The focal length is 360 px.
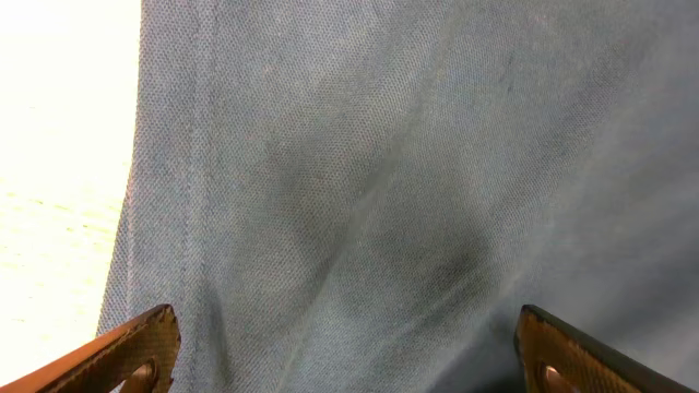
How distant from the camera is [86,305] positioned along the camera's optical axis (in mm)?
115

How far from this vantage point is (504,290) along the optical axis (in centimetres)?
15.0

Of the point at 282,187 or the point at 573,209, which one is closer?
the point at 282,187

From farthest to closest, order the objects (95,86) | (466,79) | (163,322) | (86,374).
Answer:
(466,79), (95,86), (163,322), (86,374)

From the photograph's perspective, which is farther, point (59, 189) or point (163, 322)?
point (59, 189)

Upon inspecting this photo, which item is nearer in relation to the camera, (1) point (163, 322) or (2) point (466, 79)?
(1) point (163, 322)

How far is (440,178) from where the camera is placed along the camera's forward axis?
136 millimetres

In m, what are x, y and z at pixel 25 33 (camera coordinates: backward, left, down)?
(-0.103, 0.095, -0.048)

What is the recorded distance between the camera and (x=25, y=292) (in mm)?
110

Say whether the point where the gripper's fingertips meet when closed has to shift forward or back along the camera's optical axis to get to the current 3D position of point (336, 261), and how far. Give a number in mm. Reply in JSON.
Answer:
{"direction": "forward", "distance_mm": 35}

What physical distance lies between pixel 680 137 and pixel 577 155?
6.7 cm

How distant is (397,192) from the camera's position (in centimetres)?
13.3

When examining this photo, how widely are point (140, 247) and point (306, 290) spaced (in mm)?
56

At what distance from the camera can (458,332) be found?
0.15 meters

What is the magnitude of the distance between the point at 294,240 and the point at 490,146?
85 millimetres

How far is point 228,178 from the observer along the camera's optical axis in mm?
119

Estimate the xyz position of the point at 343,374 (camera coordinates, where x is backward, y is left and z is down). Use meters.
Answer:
(-0.136, 0.002, 0.068)

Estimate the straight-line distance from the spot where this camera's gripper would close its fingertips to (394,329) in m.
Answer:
0.05

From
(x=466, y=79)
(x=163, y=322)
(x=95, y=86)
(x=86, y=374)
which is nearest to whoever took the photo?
(x=86, y=374)

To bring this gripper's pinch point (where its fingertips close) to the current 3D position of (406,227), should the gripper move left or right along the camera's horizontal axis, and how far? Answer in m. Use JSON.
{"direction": "right", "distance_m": 0.023}

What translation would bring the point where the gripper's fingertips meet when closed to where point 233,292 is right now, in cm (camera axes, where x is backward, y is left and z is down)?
(-2.5, 3.9, -0.1)

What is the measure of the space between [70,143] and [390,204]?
4.19 inches

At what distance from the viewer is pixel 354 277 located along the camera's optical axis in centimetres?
13.2

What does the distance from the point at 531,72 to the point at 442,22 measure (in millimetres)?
43

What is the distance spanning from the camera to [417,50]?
0.425 feet

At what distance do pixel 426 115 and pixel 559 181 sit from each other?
2.68 inches

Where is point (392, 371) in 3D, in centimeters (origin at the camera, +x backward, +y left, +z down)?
(-14.1, -1.7, 7.0)
